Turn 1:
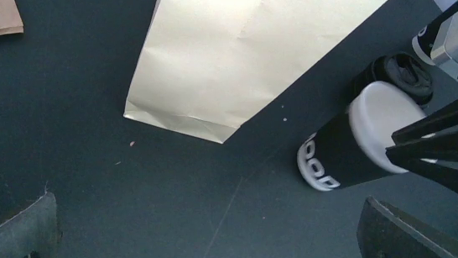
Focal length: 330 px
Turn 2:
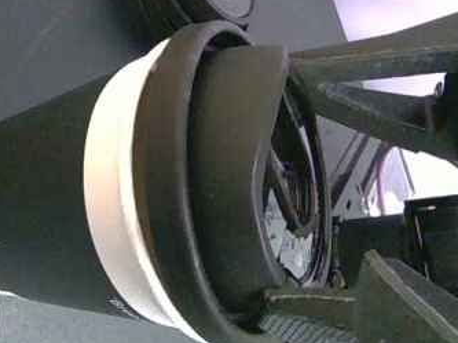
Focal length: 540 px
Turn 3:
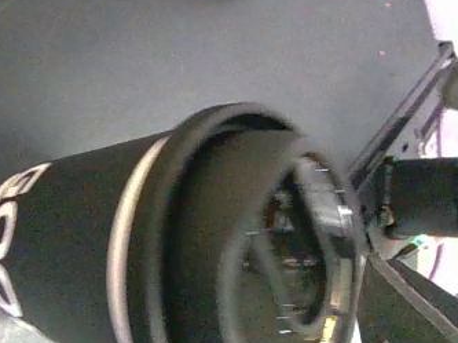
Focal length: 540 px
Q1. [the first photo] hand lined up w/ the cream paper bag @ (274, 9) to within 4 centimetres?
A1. no

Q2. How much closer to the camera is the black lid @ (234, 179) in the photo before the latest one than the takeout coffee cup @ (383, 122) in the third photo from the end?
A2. 16.8 centimetres

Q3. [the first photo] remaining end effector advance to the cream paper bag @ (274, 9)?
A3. 12.5 centimetres

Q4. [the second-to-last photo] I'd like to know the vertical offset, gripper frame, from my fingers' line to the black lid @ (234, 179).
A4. 0.6 centimetres up

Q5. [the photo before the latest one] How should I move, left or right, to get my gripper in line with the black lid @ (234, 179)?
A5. right

